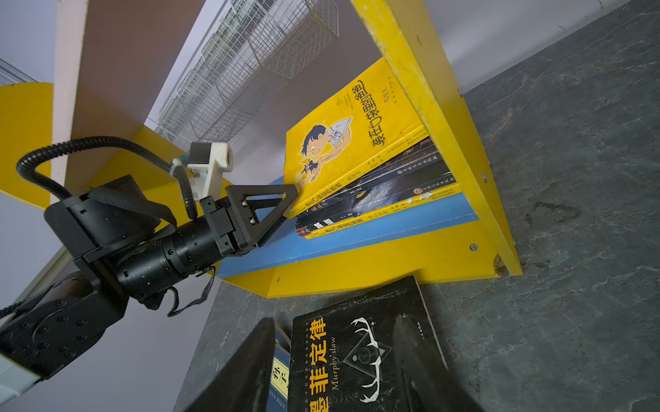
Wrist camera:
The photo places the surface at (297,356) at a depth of 0.335 meters.
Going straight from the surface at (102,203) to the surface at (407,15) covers 0.288 meters.
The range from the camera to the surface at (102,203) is 0.216 meters.
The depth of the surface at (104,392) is 0.563 meters.
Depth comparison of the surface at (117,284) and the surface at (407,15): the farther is the surface at (117,284).
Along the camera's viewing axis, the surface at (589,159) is 0.280 meters out.
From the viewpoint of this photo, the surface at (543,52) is 0.400 meters away.
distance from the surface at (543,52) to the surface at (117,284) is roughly 0.686 meters
